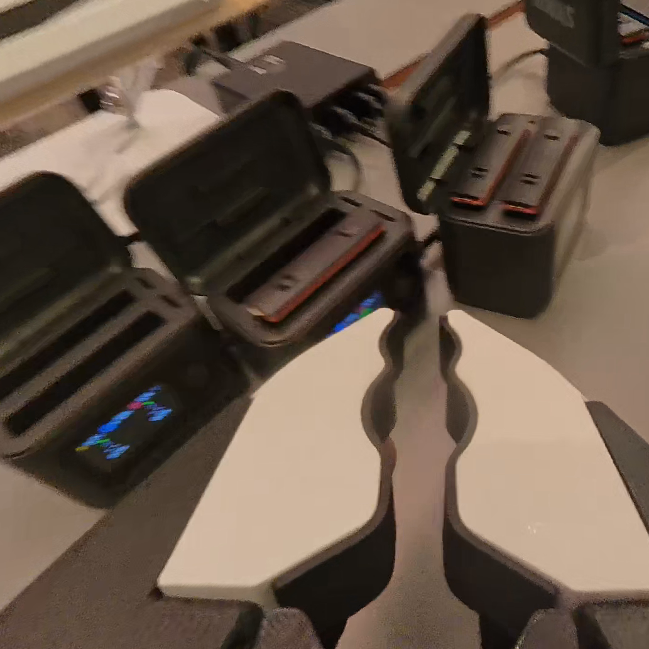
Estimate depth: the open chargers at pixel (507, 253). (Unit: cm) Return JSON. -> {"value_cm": 18.2}
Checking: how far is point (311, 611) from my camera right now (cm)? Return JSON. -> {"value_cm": 6.7}
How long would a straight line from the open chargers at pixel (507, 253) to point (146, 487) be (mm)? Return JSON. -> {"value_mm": 147}
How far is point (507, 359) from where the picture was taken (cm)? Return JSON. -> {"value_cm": 10.0}
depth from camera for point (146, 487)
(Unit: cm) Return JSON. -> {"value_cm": 8.2}
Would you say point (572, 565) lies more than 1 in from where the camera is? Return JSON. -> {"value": true}
